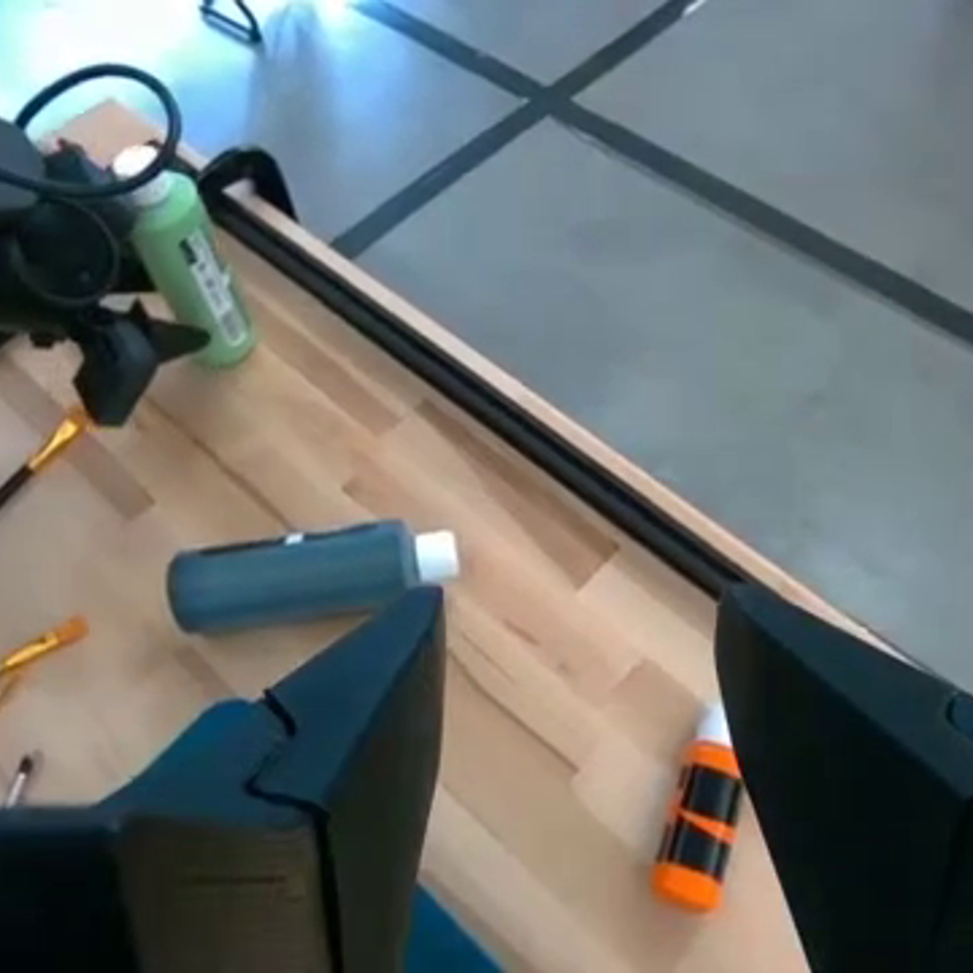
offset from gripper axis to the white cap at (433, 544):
5.9 cm left and 15.8 cm down
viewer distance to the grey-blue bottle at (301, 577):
49.3 cm
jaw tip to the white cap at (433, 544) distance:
40.3 cm
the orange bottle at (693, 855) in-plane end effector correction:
7.4 cm right and 26.3 cm down
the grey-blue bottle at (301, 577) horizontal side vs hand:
Left
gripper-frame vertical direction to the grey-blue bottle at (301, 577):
Down
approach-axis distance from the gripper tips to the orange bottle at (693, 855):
23.6 cm
